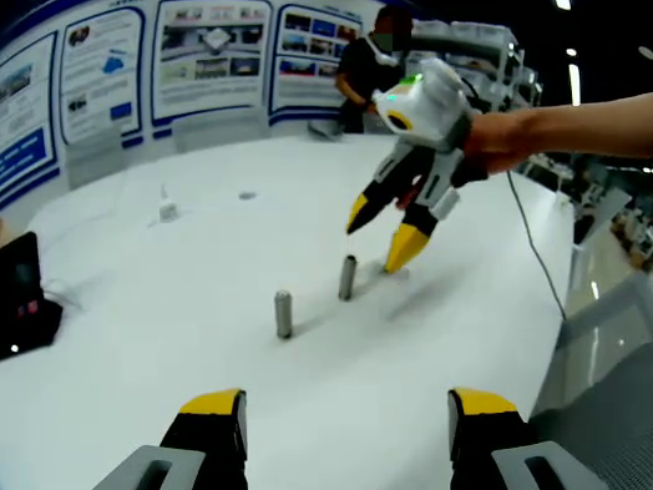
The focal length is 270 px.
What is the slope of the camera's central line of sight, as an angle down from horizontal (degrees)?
about 33 degrees
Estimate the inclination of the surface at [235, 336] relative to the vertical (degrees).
about 90 degrees
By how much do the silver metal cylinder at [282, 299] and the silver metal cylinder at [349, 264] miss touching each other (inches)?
about 3 inches
